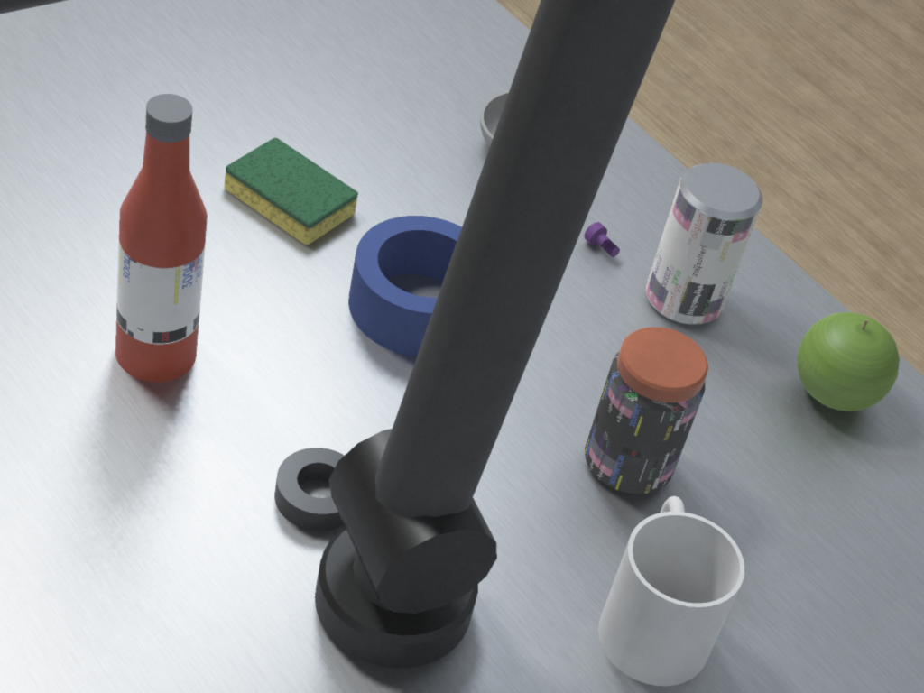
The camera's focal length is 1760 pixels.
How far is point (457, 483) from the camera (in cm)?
105.5
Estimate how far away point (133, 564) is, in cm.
117.3
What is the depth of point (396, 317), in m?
1.327
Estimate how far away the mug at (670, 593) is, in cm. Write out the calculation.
True span ≈ 11.7 cm
Opposite edges: (632, 678), (704, 518)
Span in the image = √((704 - 632)² + (678 - 518)²) = 175 px
Depth = focal length · true span / span in the image = 1760 · 11.7 / 175 = 117.7 cm
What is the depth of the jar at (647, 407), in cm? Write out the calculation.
True span ≈ 12.5 cm
Opposite edges: (620, 490), (673, 330)
Span in the image = √((673 - 620)² + (490 - 330)²) = 169 px
Depth = focal length · true span / span in the image = 1760 · 12.5 / 169 = 130.2 cm
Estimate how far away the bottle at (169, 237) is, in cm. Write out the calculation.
True span ≈ 5.8 cm
Opposite edges: (119, 236), (205, 239)
Span in the image = √((205 - 119)² + (239 - 236)²) = 86 px
Depth = focal length · true span / span in the image = 1760 · 5.8 / 86 = 118.7 cm
